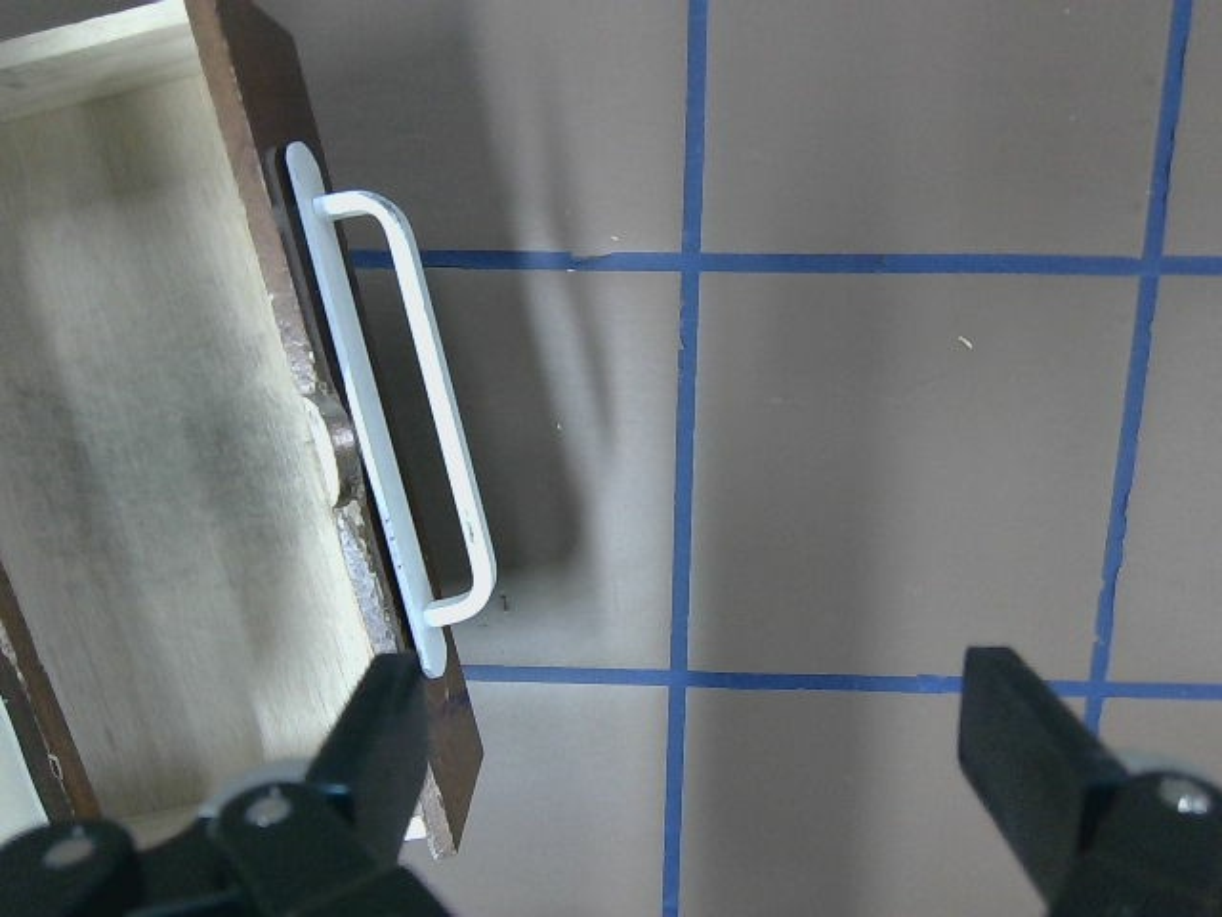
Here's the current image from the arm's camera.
- What would a ruler say the long white bar handle is, lengthwise in inches? Just the number.
= 6.4
- Across, is the long white bar handle bigger than 0.94 in? (Y/N)
= Y
- Tell me how far into the scene the long white bar handle sits, measured from the camera. I need it in inches. Just the number.
= 12.6
